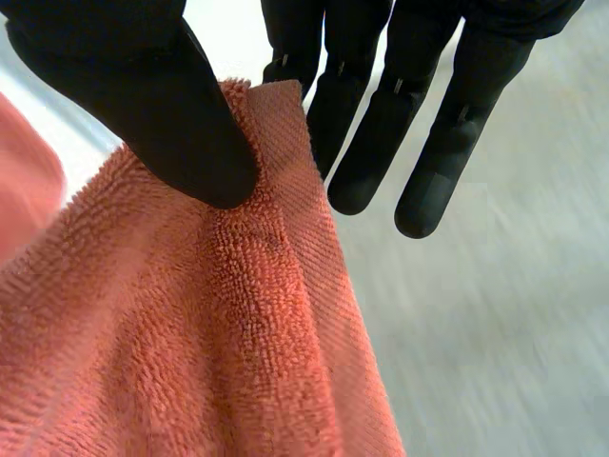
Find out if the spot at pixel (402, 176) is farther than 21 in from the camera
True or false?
true
